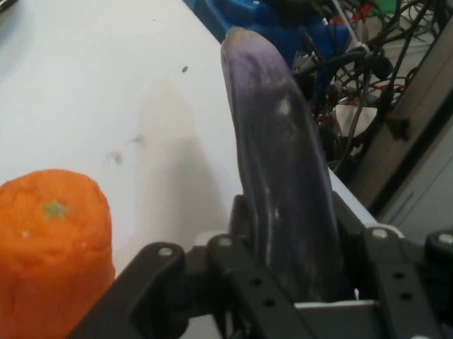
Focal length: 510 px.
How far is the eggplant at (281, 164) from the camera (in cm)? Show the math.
Real size ≈ 2.9 cm
Edges: (239, 172), (324, 157)
Apparent size = √((324 - 239)² + (172 - 157)²) = 86 px
Depth = focal length · real size / apparent size = 510 · 2.9 / 86 = 17.2 cm
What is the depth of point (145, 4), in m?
0.43
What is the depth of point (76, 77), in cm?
33.9
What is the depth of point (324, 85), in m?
0.67
